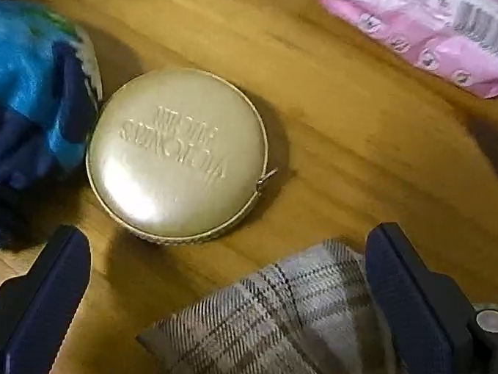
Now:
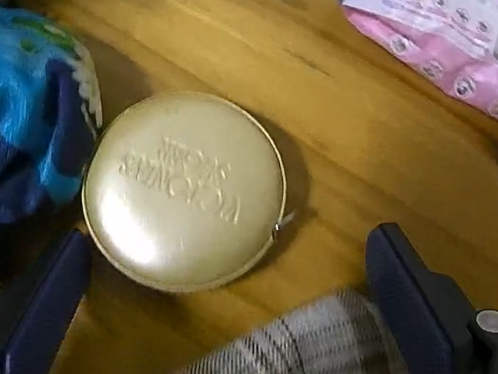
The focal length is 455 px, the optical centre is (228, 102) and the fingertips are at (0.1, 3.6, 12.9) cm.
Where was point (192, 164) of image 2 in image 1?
[183, 128]
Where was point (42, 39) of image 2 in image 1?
[47, 24]
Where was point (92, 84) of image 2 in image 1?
[92, 63]
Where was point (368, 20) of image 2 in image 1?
[339, 2]
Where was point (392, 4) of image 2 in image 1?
out of view
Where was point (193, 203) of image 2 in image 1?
[185, 162]
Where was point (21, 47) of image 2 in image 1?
[30, 31]
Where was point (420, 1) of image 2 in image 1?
out of view
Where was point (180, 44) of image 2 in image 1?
[169, 28]
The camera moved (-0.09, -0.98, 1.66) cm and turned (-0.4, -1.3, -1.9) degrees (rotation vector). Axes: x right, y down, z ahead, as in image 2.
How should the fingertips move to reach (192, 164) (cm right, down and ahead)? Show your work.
Match in image 1: (183, 128)
Lens distortion: small
With the camera's turn undone = (183, 128) rotated by (0.4, 1.3, 1.9) degrees = (193, 123)
Parallax in y = 123 − 164 = -41 px
Pixels from centre = 123 − 102 = 21 px
Depth = (focal length × move down − pixels from centre × move ahead) / parallax = (455 × (-0.98) − 21 × 1.66) / (-41) = (-445.9 − 34.86) / (-41) = -480.76 / (-41) = 11.7 cm
Right of the camera = (x − centre x) × depth / focal length = (192 − 228) × 11.7 / 455 = -0.9 cm
Down from the camera = (y − centre y) × depth / focal length = (164 − 102) × 11.7 / 455 = 1.6 cm
From the fingertips = (right, down, depth) − fingertips = (-0.9, 1.6, 11.7) − (0.1, 3.6, 12.9) = (-1.0, -2.0, -1.2) cm
Would closing now pinch that exact spot? no
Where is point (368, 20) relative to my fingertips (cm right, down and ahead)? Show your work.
Match in image 1: (339, 2)
Lens distortion: small
With the camera's turn undone = (339, 2) rotated by (0.4, 1.3, 1.9) degrees = (354, 2)
Parallax in y = 2 − 20 = -18 px
Pixels from centre = 2 − 102 = -100 px
Depth = (focal length × move down − pixels from centre × move ahead) / parallax = (455 × (-0.98) − (-100) × 1.66) / (-18) = (-445.9 − (-166)) / (-18) = -279.9 / (-18) = 15.5 cm
Right of the camera ≈ 5.0 cm
Down from the camera ≈ -3.0 cm
From the fingertips = (right, down, depth) − fingertips = (5.0, -3.0, 15.5) − (0.1, 3.6, 12.9) = (4.9, -6.6, 2.6) cm
Would closing now pinch that exact spot? no
